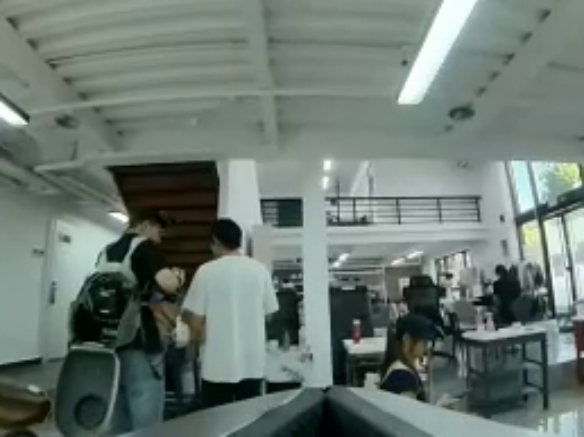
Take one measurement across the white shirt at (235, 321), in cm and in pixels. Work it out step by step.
True span: about 67.9 cm
Edge pixels: (219, 258), (249, 377)
Span in the image = sqrt((249 - 219)^2 + (377 - 258)^2) = 123 px
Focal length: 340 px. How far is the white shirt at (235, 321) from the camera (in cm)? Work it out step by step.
Depth = focal length * true span / span in the image = 340 * 67.9 / 123 = 187.7 cm
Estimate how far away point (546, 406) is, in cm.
256.3
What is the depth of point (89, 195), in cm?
391.7
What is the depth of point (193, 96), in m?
2.359
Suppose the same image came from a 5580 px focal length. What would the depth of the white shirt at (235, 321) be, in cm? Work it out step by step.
Depth = focal length * true span / span in the image = 5580 * 67.9 / 123 = 3080.3 cm
